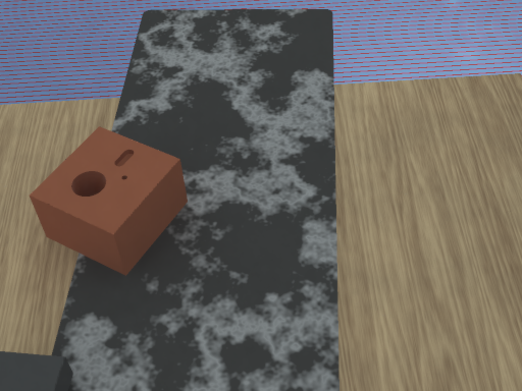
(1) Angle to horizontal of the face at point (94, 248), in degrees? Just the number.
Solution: 90
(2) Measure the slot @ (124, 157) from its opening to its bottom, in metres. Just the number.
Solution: 0.006
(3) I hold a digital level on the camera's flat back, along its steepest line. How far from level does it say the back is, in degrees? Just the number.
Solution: 41
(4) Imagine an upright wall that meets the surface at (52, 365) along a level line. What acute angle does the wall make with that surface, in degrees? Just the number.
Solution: 90
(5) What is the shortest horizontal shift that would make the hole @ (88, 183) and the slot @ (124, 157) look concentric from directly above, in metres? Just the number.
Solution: 0.045
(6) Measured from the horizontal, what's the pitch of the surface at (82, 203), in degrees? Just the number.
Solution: 0
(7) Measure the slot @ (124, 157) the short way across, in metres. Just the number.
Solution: 0.010
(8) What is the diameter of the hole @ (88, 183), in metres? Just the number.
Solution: 0.033
